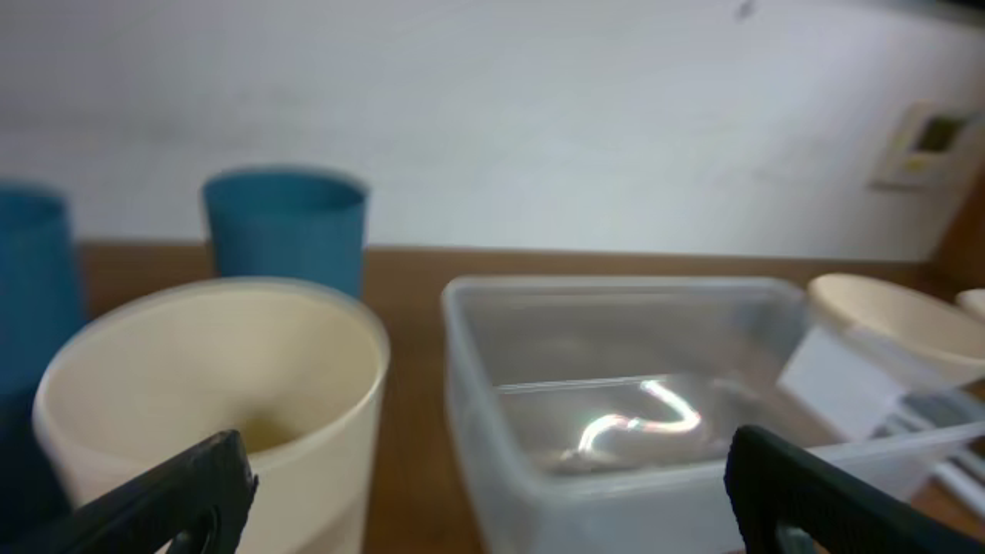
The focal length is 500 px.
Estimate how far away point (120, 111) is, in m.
0.494
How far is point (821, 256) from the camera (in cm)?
84.1
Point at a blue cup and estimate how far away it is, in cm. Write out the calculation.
Position in the image: (305, 240)
Opposite edges: (210, 224), (364, 235)
Size in pixels = √((364 − 210)² + (235 − 224)²) = 154 px
True size ≈ 7.7 cm
Distance = focal length × true size ÷ size in pixels = 500 × 7.7 ÷ 154 = 25.0 cm
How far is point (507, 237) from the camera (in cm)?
67.4
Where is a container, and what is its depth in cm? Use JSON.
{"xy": [613, 371], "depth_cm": 44.2}
